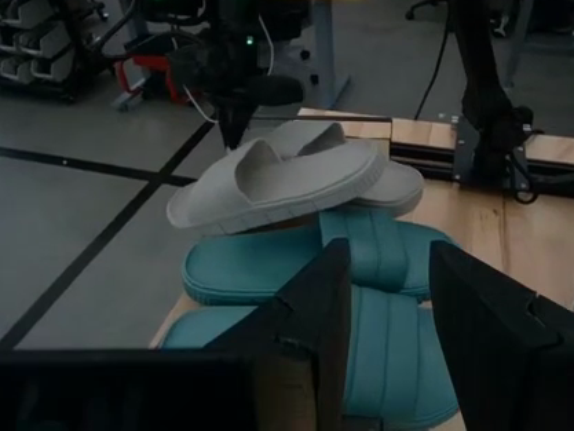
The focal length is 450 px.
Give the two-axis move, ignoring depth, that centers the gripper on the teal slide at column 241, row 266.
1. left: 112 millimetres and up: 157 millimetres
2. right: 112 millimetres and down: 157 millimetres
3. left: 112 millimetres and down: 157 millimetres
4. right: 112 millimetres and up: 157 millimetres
3
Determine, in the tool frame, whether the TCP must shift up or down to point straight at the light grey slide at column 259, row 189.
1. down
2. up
1
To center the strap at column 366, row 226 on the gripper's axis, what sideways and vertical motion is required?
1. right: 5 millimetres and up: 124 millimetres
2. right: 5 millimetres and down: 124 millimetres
2
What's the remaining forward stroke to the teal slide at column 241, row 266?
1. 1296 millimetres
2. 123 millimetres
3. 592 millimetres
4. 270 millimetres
4
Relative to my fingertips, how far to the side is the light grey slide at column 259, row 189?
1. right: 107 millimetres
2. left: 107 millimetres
2
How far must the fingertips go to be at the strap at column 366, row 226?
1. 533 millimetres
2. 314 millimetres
2
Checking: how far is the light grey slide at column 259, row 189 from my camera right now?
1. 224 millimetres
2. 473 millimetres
2
